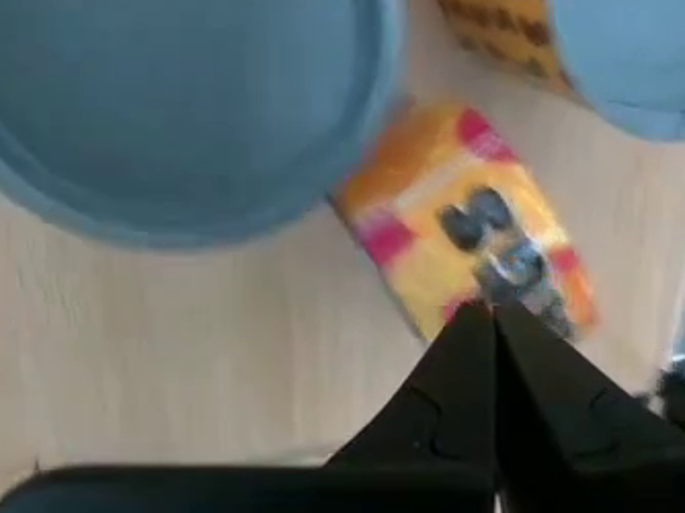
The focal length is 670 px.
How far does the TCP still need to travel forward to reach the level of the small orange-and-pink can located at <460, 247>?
1.3 centimetres
